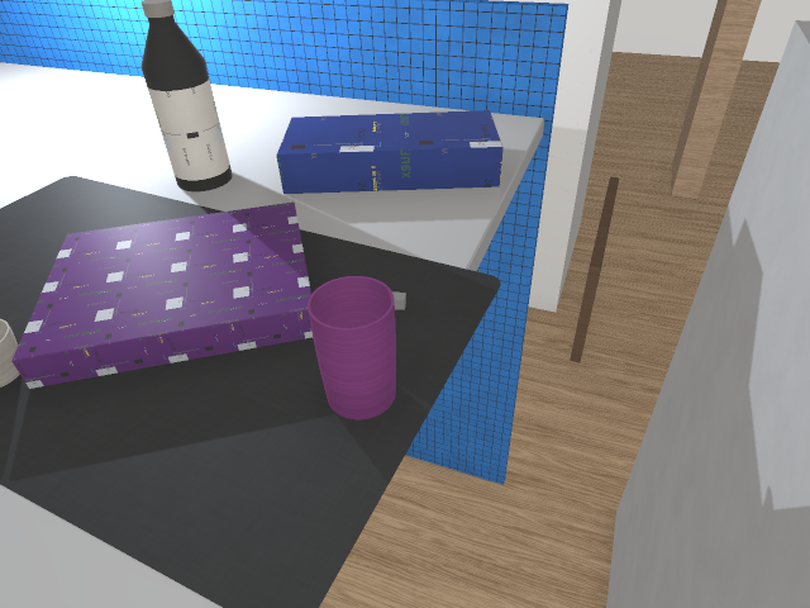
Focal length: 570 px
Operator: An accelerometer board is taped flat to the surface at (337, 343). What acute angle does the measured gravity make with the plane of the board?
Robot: 0 degrees
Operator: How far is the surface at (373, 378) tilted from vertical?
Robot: 2 degrees
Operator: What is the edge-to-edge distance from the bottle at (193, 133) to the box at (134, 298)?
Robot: 4.7 in
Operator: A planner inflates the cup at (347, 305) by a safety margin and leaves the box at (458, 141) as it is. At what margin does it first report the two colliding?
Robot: 11.5 in
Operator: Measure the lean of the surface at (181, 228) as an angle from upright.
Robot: 90 degrees
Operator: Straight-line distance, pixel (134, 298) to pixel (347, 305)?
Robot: 7.7 in
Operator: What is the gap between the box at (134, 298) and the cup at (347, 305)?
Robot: 1.9 in
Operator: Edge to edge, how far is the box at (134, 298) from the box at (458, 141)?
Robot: 3.1 in
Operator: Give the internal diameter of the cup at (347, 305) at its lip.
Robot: 2.1 in
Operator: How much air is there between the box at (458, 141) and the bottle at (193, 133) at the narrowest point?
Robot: 2.9 in
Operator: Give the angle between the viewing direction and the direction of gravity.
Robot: 51 degrees
